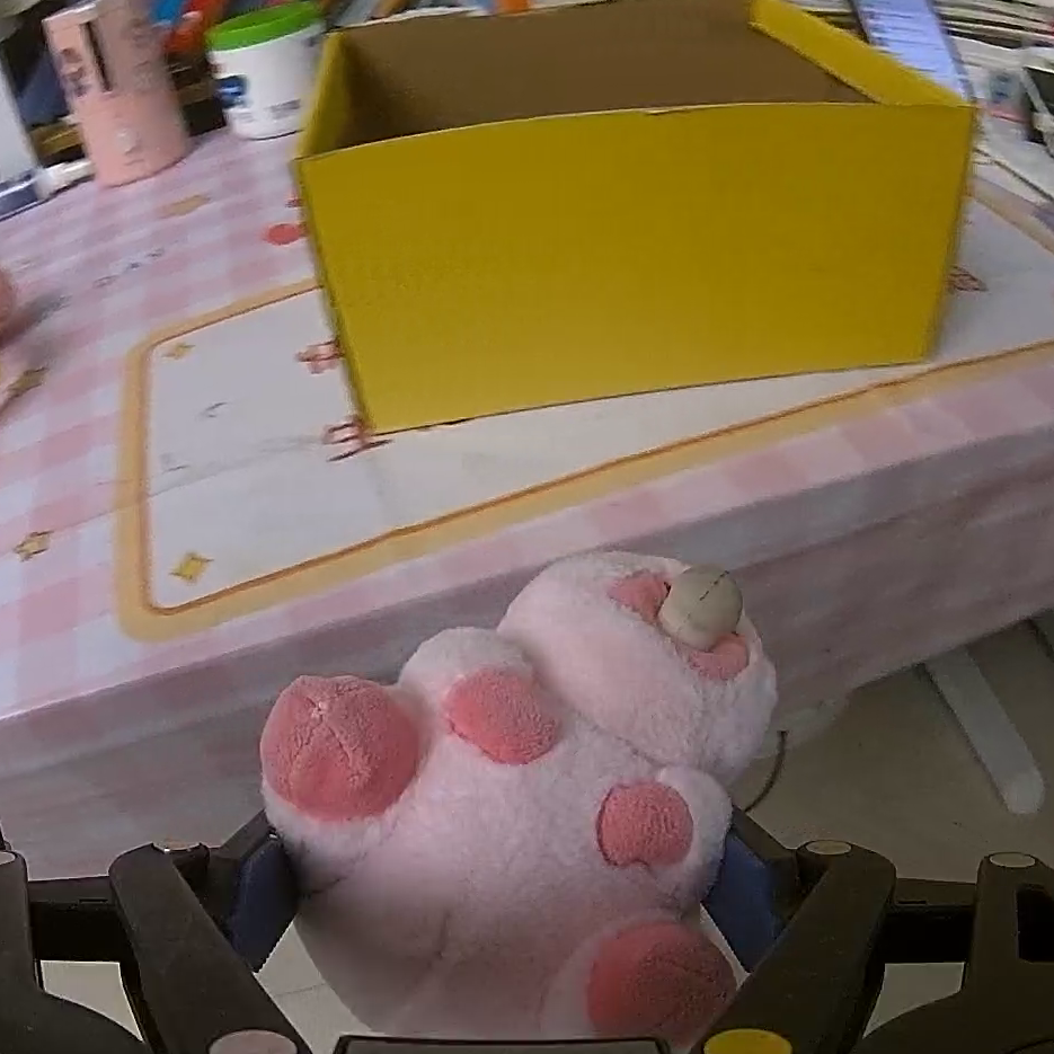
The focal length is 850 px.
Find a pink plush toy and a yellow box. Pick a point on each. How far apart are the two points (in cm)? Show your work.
Pink plush toy: at (506, 826), depth ≈ 10.6 cm
Yellow box: at (694, 186), depth ≈ 25.2 cm
Gap across the image ≈ 18.1 cm
Depth gap = 25.2 - 10.6 = 14.6 cm
Distance = √(gap across the image² + depth gap²) = √(18.1² + 14.6²) = 23.3 cm
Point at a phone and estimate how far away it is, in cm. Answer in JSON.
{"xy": [895, 12], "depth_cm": 46.8}
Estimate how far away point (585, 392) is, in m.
0.319
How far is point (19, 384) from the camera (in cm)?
40.1
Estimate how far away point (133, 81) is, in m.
0.521
